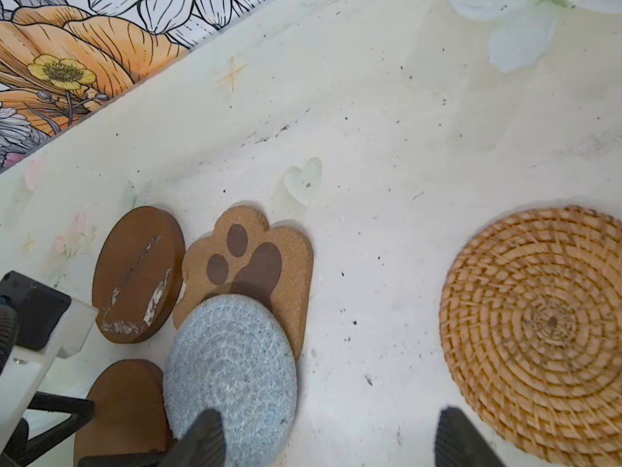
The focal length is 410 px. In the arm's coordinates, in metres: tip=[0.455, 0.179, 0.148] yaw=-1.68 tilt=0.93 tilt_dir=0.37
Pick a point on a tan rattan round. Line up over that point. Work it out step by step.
Tan rattan round: pixel (571, 341)
Spot straight below the gripper: (463, 385)
Offset right in the image ≈ 0.050 m
Offset up in the image ≈ 0.019 m
Image right, in the arm's axes = (cos(yaw), sin(yaw)) = (cos(-1.68), sin(-1.68)) = (-0.109, -0.994)
Image up, in the arm's axes = (-sin(yaw), cos(yaw)) = (0.994, -0.109)
Move = offset right × image right + offset up × image up = 0.050 × (-0.109, -0.994) + 0.019 × (0.994, -0.109) = (0.013, -0.052) m
New position = tip + move = (0.455, 0.179) + (0.013, -0.052) = (0.468, 0.127) m
Length of the move = √(0.013² + (-0.052)²) = 0.054 m
Already lined up (within 0.02 m)? 0.054 ≥ 0.02, so no
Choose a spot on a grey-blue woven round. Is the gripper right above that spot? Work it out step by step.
Grey-blue woven round: pixel (231, 381)
Spot straight below the gripper: (463, 385)
Offset right in the image ≈ -0.146 m
Offset up in the image ≈ -0.003 m
Image right, in the arm's axes = (cos(yaw), sin(yaw)) = (cos(-1.68), sin(-1.68)) = (-0.109, -0.994)
Image up, in the arm's axes = (-sin(yaw), cos(yaw)) = (0.994, -0.109)
Move = offset right × image right + offset up × image up = -0.146 × (-0.109, -0.994) + (-0.003) × (0.994, -0.109) = (0.013, 0.145) m
New position = tip + move = (0.455, 0.179) + (0.013, 0.145) = (0.468, 0.324) m
Length of the move = √(0.013² + 0.145²) = 0.146 m
Lined up (within 0.02 m)? 0.146 ≥ 0.02, so no
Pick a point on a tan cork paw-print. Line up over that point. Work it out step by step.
Tan cork paw-print: pixel (247, 253)
Spot straight below the gripper: (463, 385)
Offset right in the image ≈ -0.144 m
Offset up in the image ≈ 0.077 m
Image right, in the arm's axes = (cos(yaw), sin(yaw)) = (cos(-1.68), sin(-1.68)) = (-0.109, -0.994)
Image up, in the arm's axes = (-sin(yaw), cos(yaw)) = (0.994, -0.109)
Move = offset right × image right + offset up × image up = -0.144 × (-0.109, -0.994) + 0.077 × (0.994, -0.109) = (0.092, 0.135) m
New position = tip + move = (0.455, 0.179) + (0.092, 0.135) = (0.547, 0.314) m
Length of the move = √(0.092² + 0.135²) = 0.163 m
Already lined up (within 0.02 m)? 0.163 ≥ 0.02, so no
